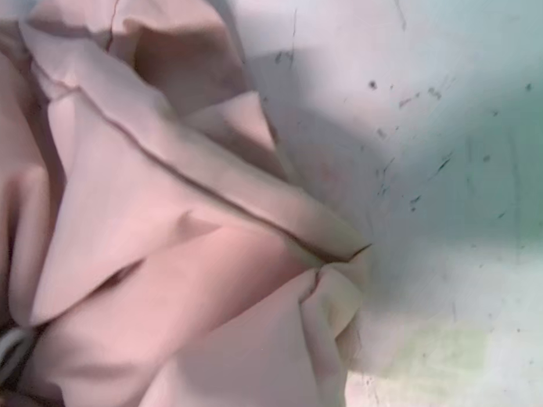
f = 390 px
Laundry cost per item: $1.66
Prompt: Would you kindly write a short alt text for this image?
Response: A crumpled pale pink cloth lies on a scuffed, whitish surface.

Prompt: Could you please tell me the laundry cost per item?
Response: It's $1.66 per item.

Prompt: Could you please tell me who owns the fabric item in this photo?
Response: Sorry, the photo can't show that.

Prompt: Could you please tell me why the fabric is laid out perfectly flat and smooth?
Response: It's actually crumpled and folded.

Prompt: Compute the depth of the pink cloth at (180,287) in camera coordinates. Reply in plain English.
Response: Its depth is about 15.0 cm.

